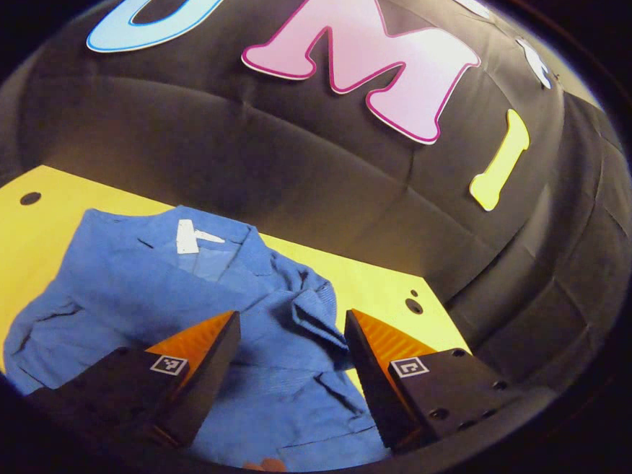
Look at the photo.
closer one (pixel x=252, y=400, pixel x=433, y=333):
Pixel x=252, y=400
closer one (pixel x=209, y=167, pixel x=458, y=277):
Pixel x=209, y=167
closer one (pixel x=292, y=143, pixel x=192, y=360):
Pixel x=192, y=360
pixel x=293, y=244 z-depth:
476 mm
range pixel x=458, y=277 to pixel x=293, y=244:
593 mm
